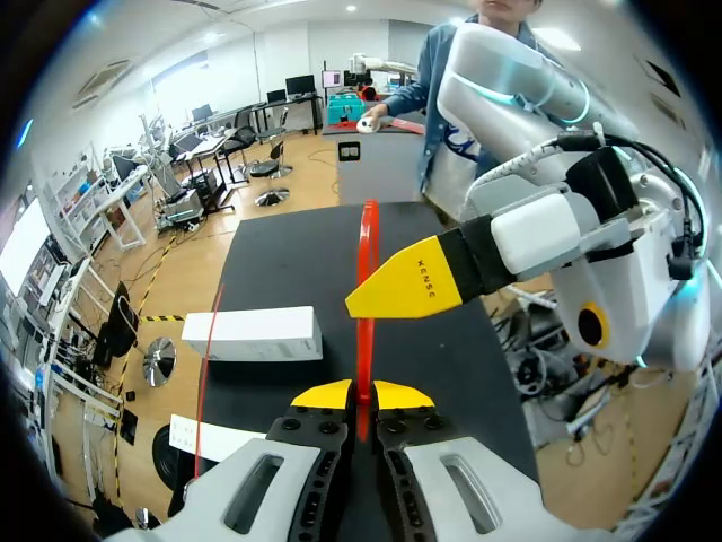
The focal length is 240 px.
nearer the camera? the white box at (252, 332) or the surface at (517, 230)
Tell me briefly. Pretty sure it's the surface at (517, 230).
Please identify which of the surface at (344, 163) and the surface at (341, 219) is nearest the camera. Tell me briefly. The surface at (341, 219), it seems.
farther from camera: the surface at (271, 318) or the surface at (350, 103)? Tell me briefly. It would be the surface at (350, 103).
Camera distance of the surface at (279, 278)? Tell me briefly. Maybe 59.5 centimetres.
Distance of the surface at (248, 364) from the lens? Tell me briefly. About 44.5 centimetres.
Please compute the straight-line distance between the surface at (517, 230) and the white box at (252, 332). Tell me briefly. About 41.0 centimetres.
